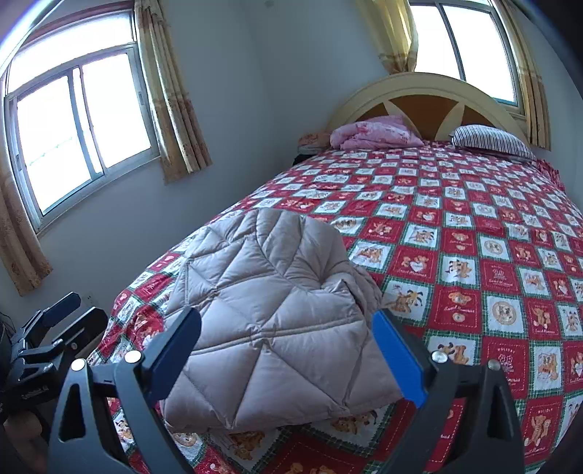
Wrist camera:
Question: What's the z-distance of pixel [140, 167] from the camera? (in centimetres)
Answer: Somewhere near 116.8 centimetres.

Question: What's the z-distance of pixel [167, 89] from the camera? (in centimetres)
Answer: Somewhere near 101.5 centimetres.

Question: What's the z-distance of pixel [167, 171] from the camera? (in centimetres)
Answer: Somewhere near 130.3 centimetres.

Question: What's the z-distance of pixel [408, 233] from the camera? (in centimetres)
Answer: Somewhere near 44.3 centimetres.

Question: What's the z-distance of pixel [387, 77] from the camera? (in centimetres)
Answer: Somewhere near 119.3 centimetres.

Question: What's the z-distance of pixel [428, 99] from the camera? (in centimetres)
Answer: Somewhere near 111.2 centimetres.

